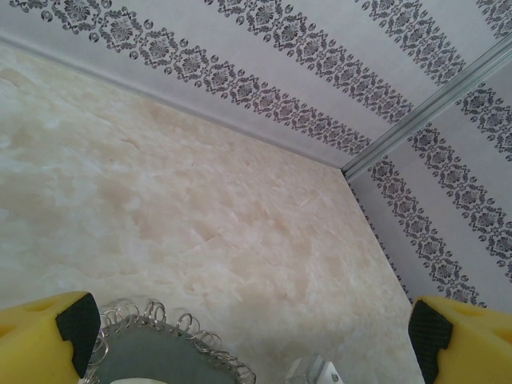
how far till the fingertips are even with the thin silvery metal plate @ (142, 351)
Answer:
approx. 0.130 m
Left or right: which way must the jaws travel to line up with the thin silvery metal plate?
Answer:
left
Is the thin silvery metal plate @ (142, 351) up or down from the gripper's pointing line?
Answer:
down
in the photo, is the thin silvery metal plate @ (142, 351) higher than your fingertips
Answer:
no
